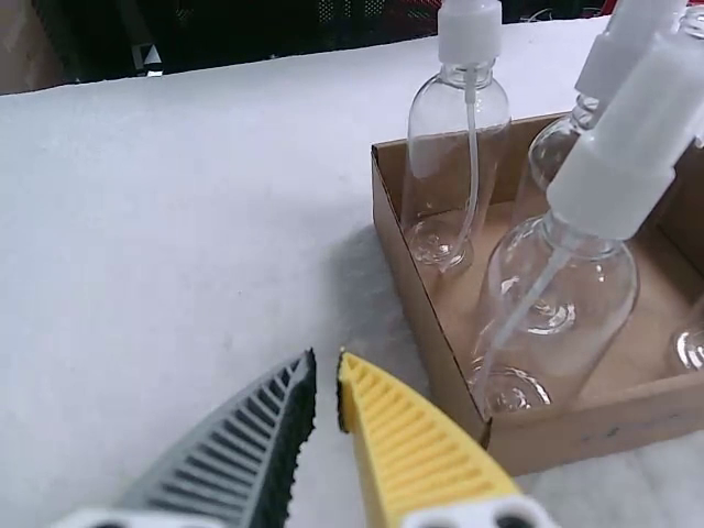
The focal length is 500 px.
sensor-to-surface at column 562, row 277 distance (inches): 5.9
depth reading for the surface at column 113, row 360 (inches): 9.8
farther from camera (the surface at column 124, row 320 vs the surface at column 264, row 173): surface at column 264, row 173
the surface at column 244, row 244 depth from viewpoint (inches): 11.7
line length the surface at column 264, row 173 to the surface at column 124, row 320 (inches): 5.3
measured depth of the surface at column 139, row 196 (inches): 13.0
